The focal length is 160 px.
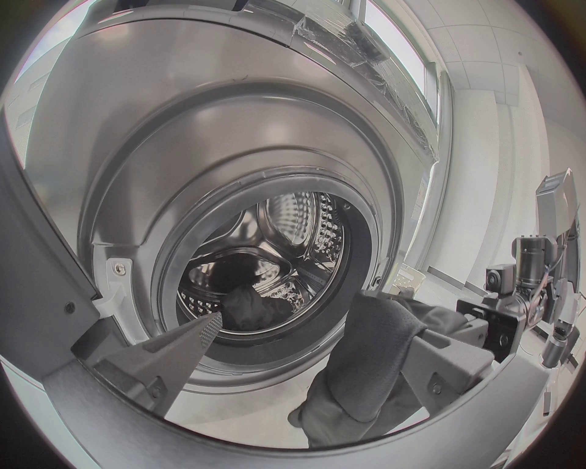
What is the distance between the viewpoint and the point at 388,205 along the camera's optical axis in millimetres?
226

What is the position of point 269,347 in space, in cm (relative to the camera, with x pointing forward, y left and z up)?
(26.8, 4.5, -22.2)

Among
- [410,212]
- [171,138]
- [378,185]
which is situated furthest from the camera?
[410,212]

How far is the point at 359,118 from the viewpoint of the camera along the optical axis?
13.7 cm

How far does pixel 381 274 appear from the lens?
29.9 centimetres

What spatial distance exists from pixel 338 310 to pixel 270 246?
0.879 feet

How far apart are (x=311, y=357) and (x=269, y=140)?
0.383 meters

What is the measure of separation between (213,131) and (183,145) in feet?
0.076

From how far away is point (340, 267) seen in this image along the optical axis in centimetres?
32.3

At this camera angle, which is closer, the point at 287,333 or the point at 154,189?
the point at 154,189

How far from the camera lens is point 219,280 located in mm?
445

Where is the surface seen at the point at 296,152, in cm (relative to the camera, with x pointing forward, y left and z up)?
(12.9, -0.3, 7.1)

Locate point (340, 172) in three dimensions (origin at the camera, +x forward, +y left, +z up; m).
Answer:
(0.159, -0.051, 0.065)

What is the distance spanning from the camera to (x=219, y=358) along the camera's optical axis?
0.593 ft

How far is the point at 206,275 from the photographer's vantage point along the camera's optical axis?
0.420m

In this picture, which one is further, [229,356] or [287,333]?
[287,333]

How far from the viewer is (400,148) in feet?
0.607

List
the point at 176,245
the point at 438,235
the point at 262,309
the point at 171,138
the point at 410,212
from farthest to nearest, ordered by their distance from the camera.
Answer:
the point at 438,235 > the point at 262,309 > the point at 410,212 > the point at 176,245 > the point at 171,138

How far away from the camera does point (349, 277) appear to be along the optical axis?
0.964 feet

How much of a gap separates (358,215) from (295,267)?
0.396 meters

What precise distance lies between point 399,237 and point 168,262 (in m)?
0.350

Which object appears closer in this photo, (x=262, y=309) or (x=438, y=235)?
(x=262, y=309)

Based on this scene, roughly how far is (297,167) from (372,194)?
125 mm
